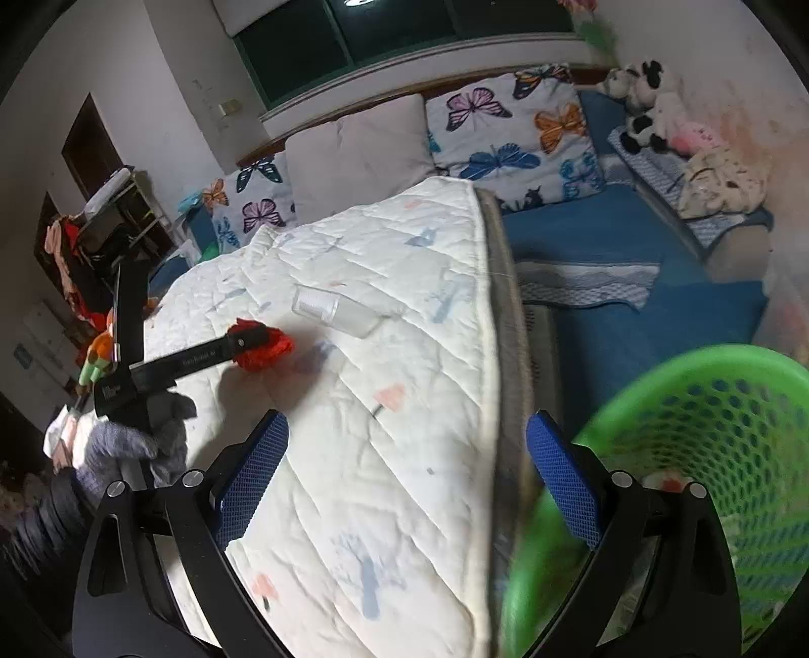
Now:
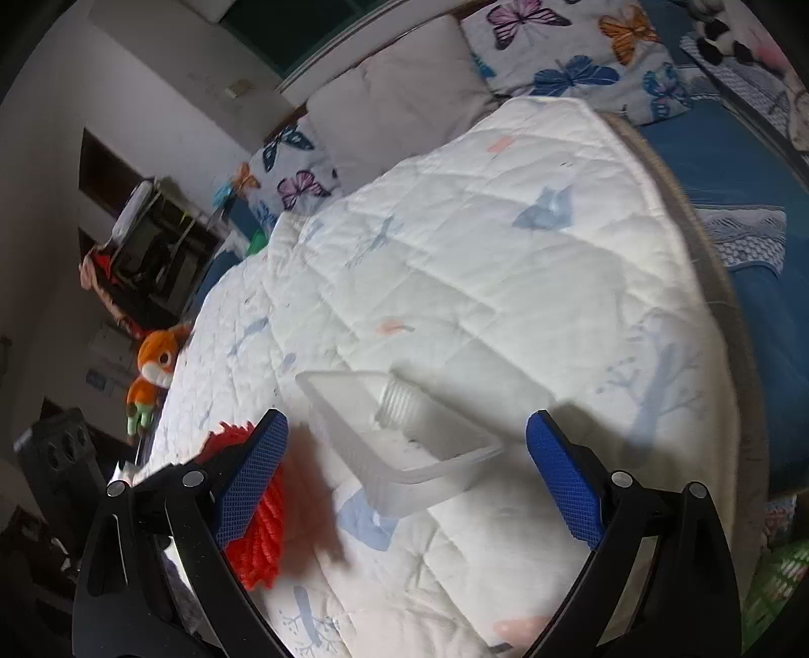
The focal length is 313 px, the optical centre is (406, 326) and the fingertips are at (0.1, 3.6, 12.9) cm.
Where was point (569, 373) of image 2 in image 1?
[414, 295]
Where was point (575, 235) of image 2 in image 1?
[432, 248]
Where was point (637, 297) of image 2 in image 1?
[453, 271]
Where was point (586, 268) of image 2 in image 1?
[432, 259]
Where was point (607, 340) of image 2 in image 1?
[433, 284]
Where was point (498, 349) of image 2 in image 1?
[385, 291]
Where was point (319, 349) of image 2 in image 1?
[288, 298]
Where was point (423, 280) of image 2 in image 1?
[354, 265]
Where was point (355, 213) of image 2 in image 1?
[317, 233]
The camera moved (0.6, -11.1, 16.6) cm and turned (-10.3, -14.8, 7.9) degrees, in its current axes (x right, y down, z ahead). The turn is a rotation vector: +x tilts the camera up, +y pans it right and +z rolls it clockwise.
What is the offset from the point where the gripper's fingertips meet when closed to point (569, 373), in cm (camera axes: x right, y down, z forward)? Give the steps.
Same point in image 1: (414, 295)
Lens distortion: large, but it mostly cancels out here
Corrected for the turn = (414, 295) rotated by (10.3, 14.8, -7.9) degrees = (490, 227)
Shift in y = 227 - 373 = -146 px
Pixels from centre = 227 - 326 = -99 px
Depth = (focal length * move down - pixels from centre * move ahead) / shift = (313 * (-11.1) - (-99) * 16.6) / (-146) = (-3474.3 - (-1643.4)) / (-146) = -1830.9 / (-146) = 12.5 cm
Right of the camera ≈ 7.2 cm
Down from the camera ≈ 2.1 cm
Offset = (right, down, depth) - fingertips = (7.2, 2.1, 12.5) - (0.1, 3.6, 12.9) = (7.1, -1.5, -0.4) cm
Between the fingers? no
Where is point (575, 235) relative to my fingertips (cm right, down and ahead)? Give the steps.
Same point in image 1: (432, 248)
Lens distortion: too large to triangulate
Estimated depth ≈ 14.9 cm
Right of the camera ≈ 9.3 cm
Down from the camera ≈ -5.0 cm
Offset = (right, down, depth) - fingertips = (9.3, -5.0, 14.9) - (0.1, 3.6, 12.9) = (9.2, -8.6, 2.0) cm
Between the fingers? no
